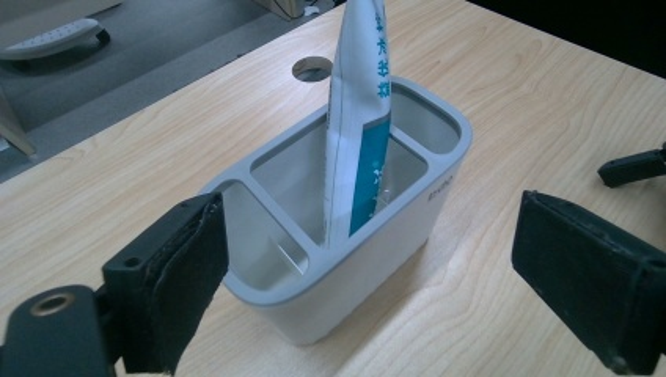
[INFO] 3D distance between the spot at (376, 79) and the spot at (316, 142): 5.3 cm
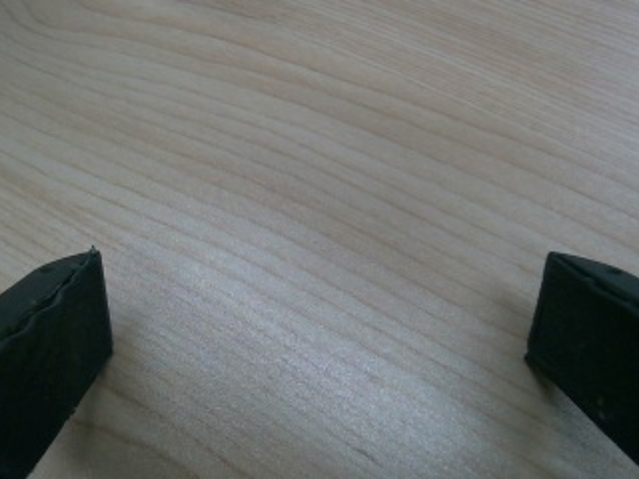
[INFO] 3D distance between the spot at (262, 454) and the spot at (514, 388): 5.5 cm
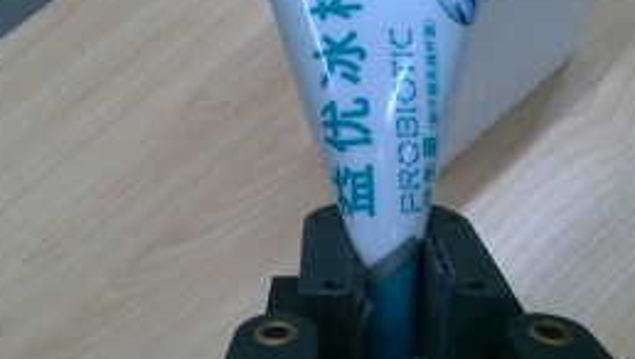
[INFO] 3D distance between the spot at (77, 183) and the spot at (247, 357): 30.9 cm
